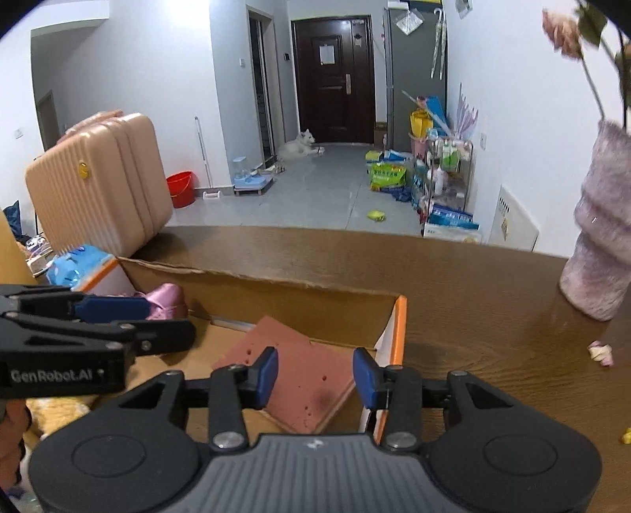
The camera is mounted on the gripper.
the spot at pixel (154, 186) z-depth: 42 centimeters
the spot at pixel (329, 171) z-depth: 305 centimeters
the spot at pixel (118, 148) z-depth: 32 centimeters
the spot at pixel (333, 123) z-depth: 397 centimeters
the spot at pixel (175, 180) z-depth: 254 centimeters
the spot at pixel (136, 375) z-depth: 24 centimeters
